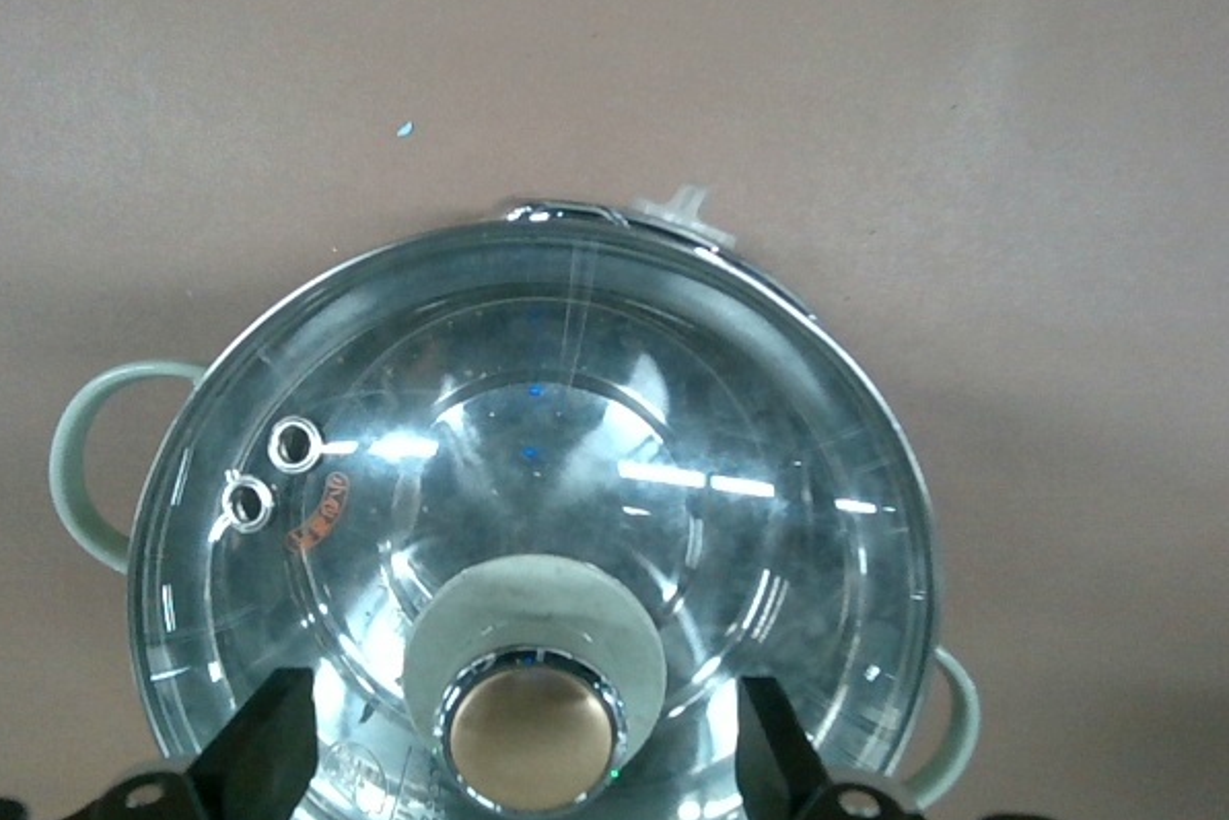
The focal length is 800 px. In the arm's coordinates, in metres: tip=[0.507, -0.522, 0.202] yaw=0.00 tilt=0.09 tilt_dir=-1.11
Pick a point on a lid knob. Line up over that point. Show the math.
Lid knob: pixel (523, 728)
Where the gripper would land: (527, 692)
Gap right in the picture ~ -0.001 m
Gap up in the picture ~ -0.008 m
Picture right, in the arm's axes = (cos(yaw), sin(yaw)) = (cos(0.00), sin(0.00)) = (1.000, 0.000)
Picture up, in the arm's axes = (-sin(yaw), cos(yaw)) = (0.000, 1.000)
Move = gap right * picture right + gap up * picture up = -0.001 * (1.000, 0.000) + (-0.008) * (0.000, 1.000) = (-0.001, -0.008) m
Target = tip + move = (0.507, -0.522) + (-0.001, -0.008) = (0.506, -0.530) m
Length of the move = sqrt((-0.001)**2 + (-0.008)**2) = 0.008 m
Lined up to begin with (within 0.02 m)? 0.008 < 0.02, so yes
